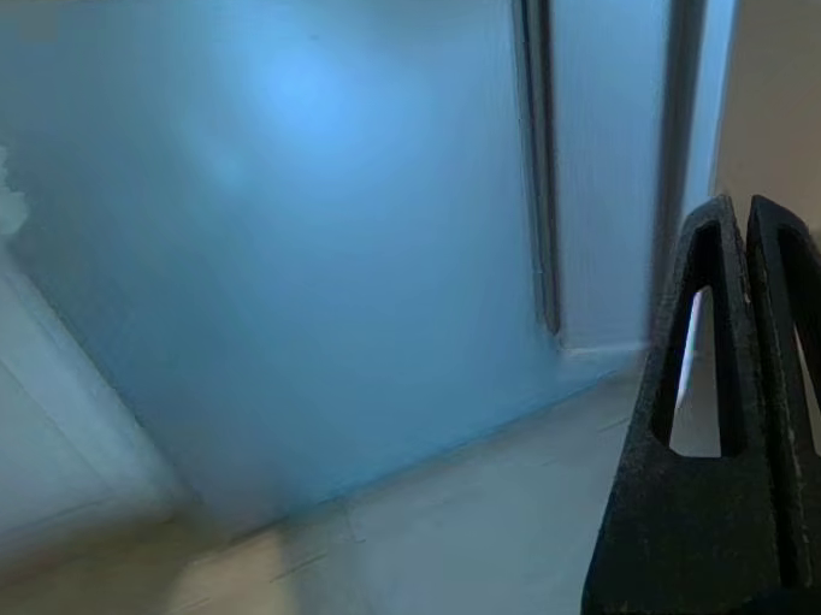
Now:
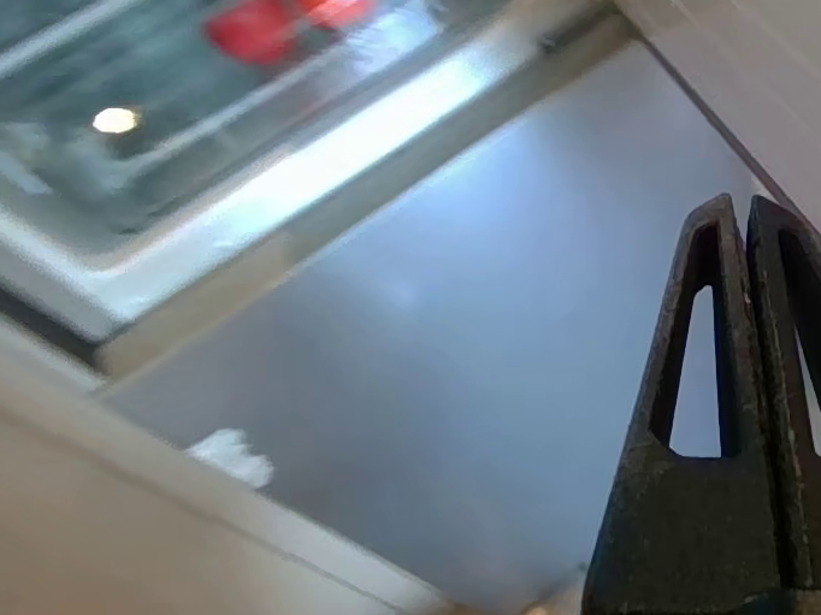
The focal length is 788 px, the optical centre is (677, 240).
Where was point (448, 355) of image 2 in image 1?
[281, 167]
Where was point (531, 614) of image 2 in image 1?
[259, 538]
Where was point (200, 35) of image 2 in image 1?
out of view
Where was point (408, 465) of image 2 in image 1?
[193, 282]
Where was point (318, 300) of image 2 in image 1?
[162, 34]
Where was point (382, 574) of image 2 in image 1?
[101, 435]
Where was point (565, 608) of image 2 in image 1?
[309, 530]
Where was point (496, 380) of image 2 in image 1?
[323, 221]
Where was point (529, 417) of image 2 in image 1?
[343, 280]
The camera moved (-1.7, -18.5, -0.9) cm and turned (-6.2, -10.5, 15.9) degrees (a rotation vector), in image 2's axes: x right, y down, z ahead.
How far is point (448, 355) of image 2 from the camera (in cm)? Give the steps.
Same point in image 1: (281, 167)
Lens distortion: small
With the camera's turn undone = (281, 167) rotated by (6.2, 10.5, -15.9) degrees = (429, 175)
Parallax in y = 175 - 355 = -180 px
Pixels from centre = 175 - 240 = -65 px
Depth = (focal length × move down - pixels from centre × move ahead) / parallax = (788 × (-18.5) - (-65) × (-0.9)) / (-180) = (-14578 - 58.5) / (-180) = -14636.5 / (-180) = 81.3 cm
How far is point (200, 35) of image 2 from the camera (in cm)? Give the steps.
Same point in image 1: out of view, so can't triangulate
Depth ≈ 63.2 cm
